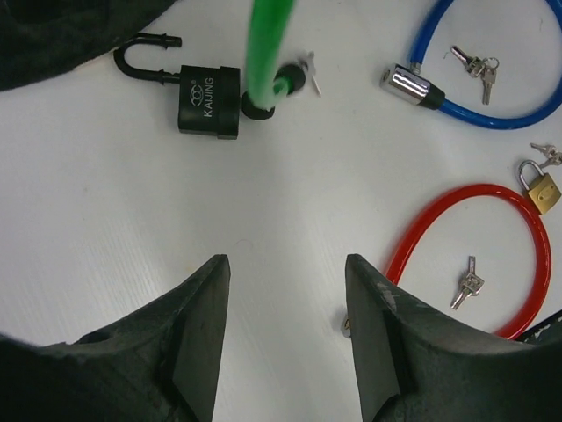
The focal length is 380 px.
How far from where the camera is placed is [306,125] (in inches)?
13.66

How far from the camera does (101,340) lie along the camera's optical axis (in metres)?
0.072

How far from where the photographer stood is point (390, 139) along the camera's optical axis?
1.204 feet

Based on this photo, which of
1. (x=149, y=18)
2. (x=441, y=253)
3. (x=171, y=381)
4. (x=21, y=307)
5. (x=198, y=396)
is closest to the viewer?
(x=171, y=381)

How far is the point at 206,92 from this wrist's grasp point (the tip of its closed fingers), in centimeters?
19.9

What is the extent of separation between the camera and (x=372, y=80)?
1.197ft

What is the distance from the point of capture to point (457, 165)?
38.4cm

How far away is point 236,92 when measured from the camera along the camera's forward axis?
1.000ft

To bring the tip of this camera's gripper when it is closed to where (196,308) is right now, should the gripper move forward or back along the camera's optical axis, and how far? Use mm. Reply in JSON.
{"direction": "back", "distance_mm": 55}

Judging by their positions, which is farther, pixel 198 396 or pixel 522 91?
pixel 522 91

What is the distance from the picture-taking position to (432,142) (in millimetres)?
378

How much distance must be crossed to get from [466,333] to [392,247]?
300 mm

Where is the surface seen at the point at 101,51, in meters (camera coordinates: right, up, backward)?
(-0.141, 0.125, -0.300)

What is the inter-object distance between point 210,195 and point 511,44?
1.198ft

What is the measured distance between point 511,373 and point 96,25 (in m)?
0.346

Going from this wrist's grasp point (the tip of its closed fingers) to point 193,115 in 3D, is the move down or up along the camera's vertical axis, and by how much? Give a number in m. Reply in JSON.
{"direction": "up", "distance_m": 0.094}

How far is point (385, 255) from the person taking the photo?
14.22 inches

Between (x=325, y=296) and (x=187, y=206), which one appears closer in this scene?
(x=187, y=206)

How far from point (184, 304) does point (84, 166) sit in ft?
0.830

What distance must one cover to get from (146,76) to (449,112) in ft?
0.931

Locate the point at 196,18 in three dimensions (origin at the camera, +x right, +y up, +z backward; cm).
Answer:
(-7.3, 16.5, -32.6)

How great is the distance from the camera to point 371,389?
98 mm

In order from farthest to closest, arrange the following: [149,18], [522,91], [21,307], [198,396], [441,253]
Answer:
1. [522,91]
2. [441,253]
3. [149,18]
4. [21,307]
5. [198,396]

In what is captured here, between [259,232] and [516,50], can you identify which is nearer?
[259,232]

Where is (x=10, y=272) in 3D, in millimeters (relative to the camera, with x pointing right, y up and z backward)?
(-202, -46, -287)

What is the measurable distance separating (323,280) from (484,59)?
283 mm

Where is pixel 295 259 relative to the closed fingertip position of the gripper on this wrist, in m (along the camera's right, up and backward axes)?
(0.011, -0.024, -0.191)
